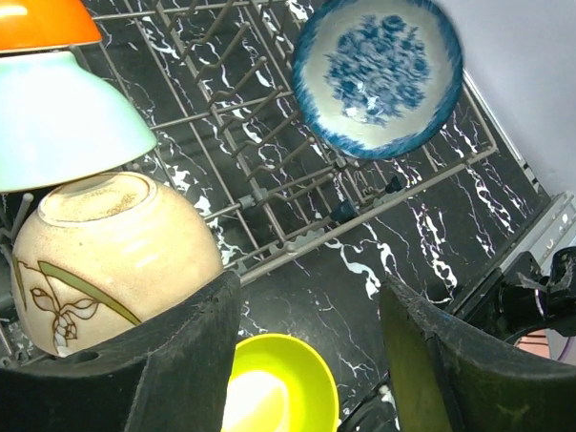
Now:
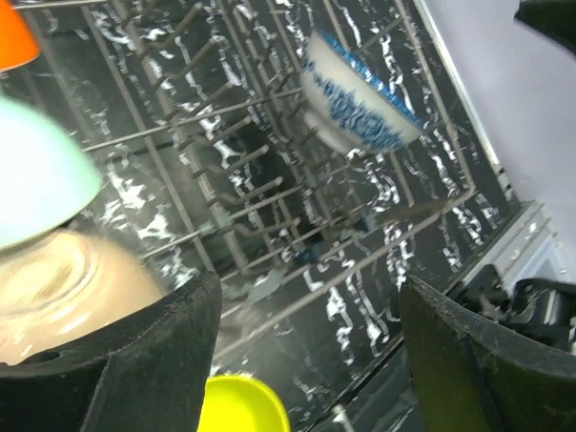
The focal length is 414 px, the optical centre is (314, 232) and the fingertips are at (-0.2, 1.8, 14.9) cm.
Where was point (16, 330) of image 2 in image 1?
[93, 232]
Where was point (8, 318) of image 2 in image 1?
[86, 223]
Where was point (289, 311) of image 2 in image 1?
[328, 288]
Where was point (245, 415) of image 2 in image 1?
[294, 384]
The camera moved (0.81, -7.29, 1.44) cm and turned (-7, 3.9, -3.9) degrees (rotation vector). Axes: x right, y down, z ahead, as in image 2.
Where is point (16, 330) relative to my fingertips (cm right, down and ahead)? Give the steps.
Match in image 1: (93, 232)
Lens distortion: small
Without the rotation = (93, 232) rotated by (7, -3.9, 3.9) degrees = (55, 163)
Parallax in y = 163 - 330 = -167 px
Pixels from centre = 163 - 232 = -69 px
Depth = (focal length * move down - pixels from centre * move ahead) / parallax = (414 * (-7.29) - (-69) * 1.44) / (-167) = (-3018.06 - (-99.36)) / (-167) = -2918.7 / (-167) = 17.5 cm
Right of the camera ≈ -12.8 cm
Down from the camera ≈ 4.2 cm
From the fingertips = (right, down, depth) - fingertips = (-12.8, 4.2, 17.5) - (-0.2, 1.8, 14.9) = (-12.6, 2.4, 2.6) cm
Would the fingertips close on that exact spot? no
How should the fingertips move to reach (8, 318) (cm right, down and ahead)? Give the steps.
Match in image 1: (86, 223)
Lens distortion: small
Without the rotation = (86, 223) rotated by (7, -3.9, 3.9) degrees = (48, 153)
Parallax in y = 153 - 318 = -165 px
Pixels from centre = 153 - 232 = -79 px
Depth = (focal length * move down - pixels from centre * move ahead) / parallax = (414 * (-7.29) - (-79) * 1.44) / (-165) = (-3018.06 - (-113.76)) / (-165) = -2904.3 / (-165) = 17.6 cm
Right of the camera ≈ -13.3 cm
Down from the camera ≈ 3.7 cm
From the fingertips = (right, down, depth) - fingertips = (-13.3, 3.7, 17.6) - (-0.2, 1.8, 14.9) = (-13.1, 1.9, 2.7) cm
Would the fingertips close on that exact spot? no
